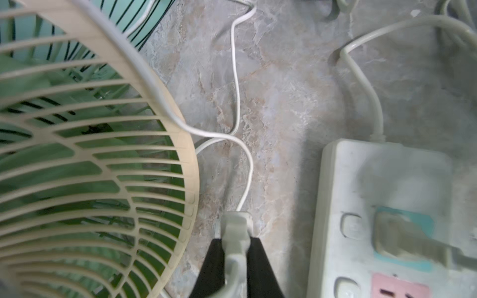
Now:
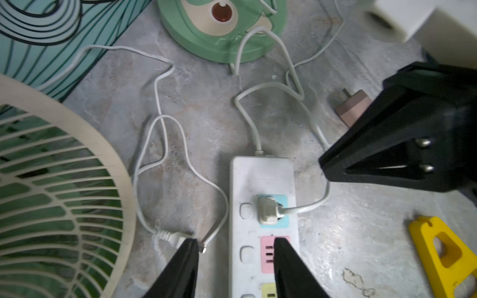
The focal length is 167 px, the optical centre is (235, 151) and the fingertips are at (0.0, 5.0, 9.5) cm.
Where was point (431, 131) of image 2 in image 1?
out of view
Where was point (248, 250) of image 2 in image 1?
[350, 287]
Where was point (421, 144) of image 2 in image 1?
out of view
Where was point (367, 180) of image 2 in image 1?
out of view
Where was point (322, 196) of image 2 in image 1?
out of view
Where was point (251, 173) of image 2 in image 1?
[367, 169]
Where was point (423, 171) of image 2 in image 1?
out of view
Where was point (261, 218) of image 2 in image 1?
[380, 244]
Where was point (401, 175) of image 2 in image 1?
out of view
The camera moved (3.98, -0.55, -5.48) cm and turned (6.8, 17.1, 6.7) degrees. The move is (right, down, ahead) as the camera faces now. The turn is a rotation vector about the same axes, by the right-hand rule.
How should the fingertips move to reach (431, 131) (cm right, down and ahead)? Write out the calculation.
Same point in image 1: out of view, so can't triangulate
Depth ≈ 10.6 cm
Right of the camera = (x − centre x) × depth ÷ focal length = (431 − 235) × 10.6 ÷ 167 = 12.4 cm
Down from the camera = (y − centre y) × depth ÷ focal length = (131 − 151) × 10.6 ÷ 167 = -1.3 cm
Offset = (right, down, depth) − fingertips = (12.4, -1.3, 10.6) − (0.0, 5.0, 9.5) = (12.4, -6.3, 1.1) cm
If I closed now, would that point be between the fingertips? no
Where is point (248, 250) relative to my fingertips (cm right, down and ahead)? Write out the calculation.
Same point in image 1: (350, 287)
Lens distortion: small
With the camera's turn undone = (350, 287) rotated by (-6.8, -17.1, -6.7) degrees = (309, 286)
Parallax in x = 309 − 248 = 61 px
Pixels from centre = 309 − 235 = 74 px
Depth = (focal length × move right − pixels from centre × move ahead) ÷ parallax = (167 × 3.98 − 74 × (-5.48)) ÷ 61 = (664.66 − (-405.52)) ÷ 61 = 1070.18 ÷ 61 = 17.5 cm
Right of the camera ≈ 1.3 cm
Down from the camera ≈ 9.7 cm
Offset = (right, down, depth) − fingertips = (1.3, 9.7, 17.5) − (0.0, 5.0, 9.5) = (1.3, 4.7, 8.0) cm
If I closed now, would that point be between the fingertips? no
